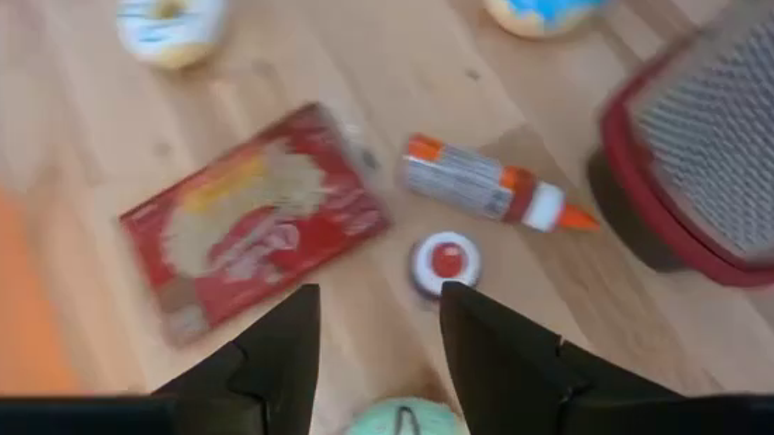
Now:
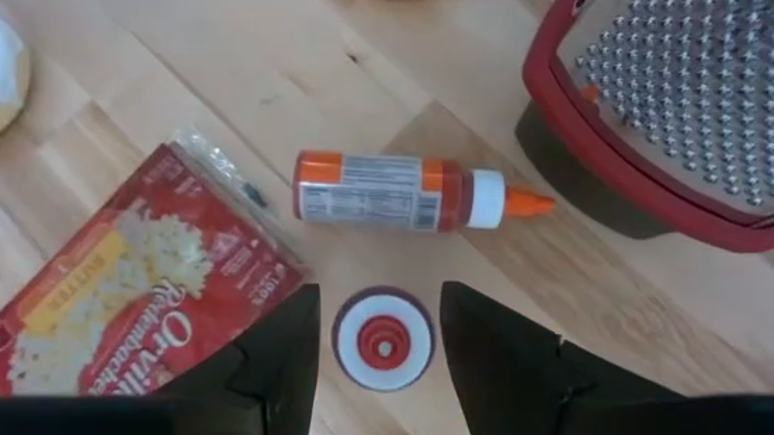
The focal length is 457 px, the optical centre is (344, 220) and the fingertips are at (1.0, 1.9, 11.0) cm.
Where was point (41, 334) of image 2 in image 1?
[191, 213]
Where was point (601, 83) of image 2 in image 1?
[654, 138]
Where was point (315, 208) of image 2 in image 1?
[412, 177]
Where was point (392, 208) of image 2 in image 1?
[472, 192]
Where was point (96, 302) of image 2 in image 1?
[234, 201]
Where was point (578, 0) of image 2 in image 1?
[655, 72]
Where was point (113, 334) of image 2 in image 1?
[241, 227]
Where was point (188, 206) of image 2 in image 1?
[317, 152]
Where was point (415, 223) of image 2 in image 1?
[486, 209]
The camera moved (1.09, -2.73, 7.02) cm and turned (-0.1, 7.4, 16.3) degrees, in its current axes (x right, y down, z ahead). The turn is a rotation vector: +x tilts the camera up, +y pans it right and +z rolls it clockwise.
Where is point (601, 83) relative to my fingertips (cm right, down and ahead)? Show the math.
Match in image 1: (654, 138)
Lens distortion: small
Corrected for the turn = (654, 138) rotated by (0.1, -7.4, -16.3) degrees = (543, 73)
Parallax in x = 543 - 601 = -58 px
Pixels from centre = 543 - 344 = 199 px
Depth = (focal length · move right - pixels from centre · move ahead) / parallax = (457 · 1.09 - 199 · 7.02) / (-58) = (498.13 - 1396.98) / (-58) = -898.85 / (-58) = 15.5 cm
Right of the camera = (x - centre x) · depth / focal length = (601 - 344) · 15.5 / 457 = 8.7 cm
Down from the camera = (y - centre y) · depth / focal length = (83 - 220) · 15.5 / 457 = -4.6 cm
From the fingertips = (right, down, depth) - fingertips = (8.7, -4.6, 15.5) - (1.0, 1.9, 11.0) = (7.7, -6.5, 4.5) cm
Would the fingertips close on that exact spot? no
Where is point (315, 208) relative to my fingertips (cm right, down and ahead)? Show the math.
Match in image 1: (412, 177)
Lens distortion: small
Corrected for the turn = (412, 177) rotated by (0.1, -7.4, -16.3) degrees = (339, 168)
Parallax in y = 168 - 208 = -40 px
Pixels from centre = 168 - 220 = -52 px
Depth = (focal length · move down - pixels from centre · move ahead) / parallax = (457 · (-2.73) - (-52) · 7.02) / (-40) = (-1247.61 - (-365.04)) / (-40) = -882.57 / (-40) = 22.1 cm
Right of the camera = (x - centre x) · depth / focal length = (315 - 344) · 22.1 / 457 = -1.4 cm
Down from the camera = (y - centre y) · depth / focal length = (208 - 220) · 22.1 / 457 = -0.6 cm
From the fingertips = (right, down, depth) - fingertips = (-1.4, -0.6, 22.1) - (1.0, 1.9, 11.0) = (-2.4, -2.5, 11.1) cm
Would the fingertips close on that exact spot? no
